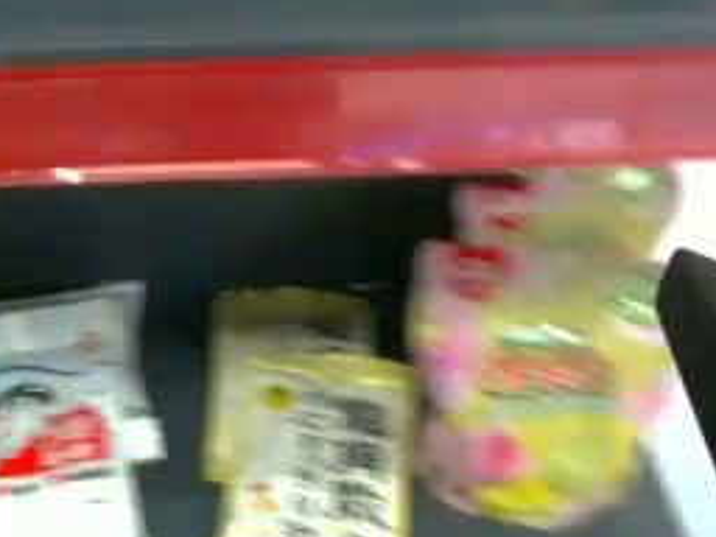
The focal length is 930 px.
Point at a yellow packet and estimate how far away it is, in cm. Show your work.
Position in the image: (311, 524)
Opposite edges: (247, 457), (407, 479)
Span in the image = √((407 - 247)² + (479 - 457)²) = 162 px
True span ≈ 11.8 cm
Distance = focal length × true span / span in the image = 930 × 11.8 / 162 = 67.7 cm
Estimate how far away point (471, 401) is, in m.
0.61
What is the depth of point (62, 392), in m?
0.70
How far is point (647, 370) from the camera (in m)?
0.58
